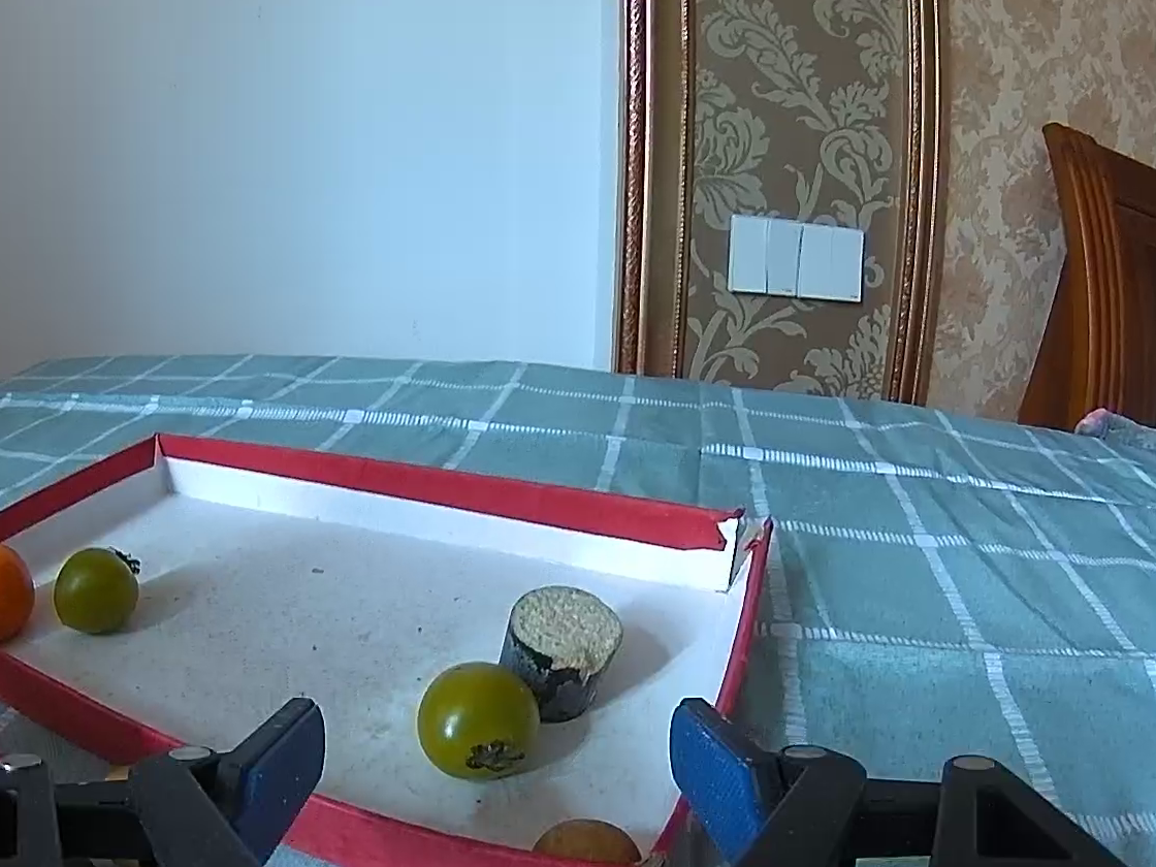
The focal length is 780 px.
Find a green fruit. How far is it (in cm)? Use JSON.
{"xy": [478, 719], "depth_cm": 20.3}
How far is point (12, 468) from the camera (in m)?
0.447
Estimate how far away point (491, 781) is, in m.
0.216
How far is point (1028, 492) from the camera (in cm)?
42.8
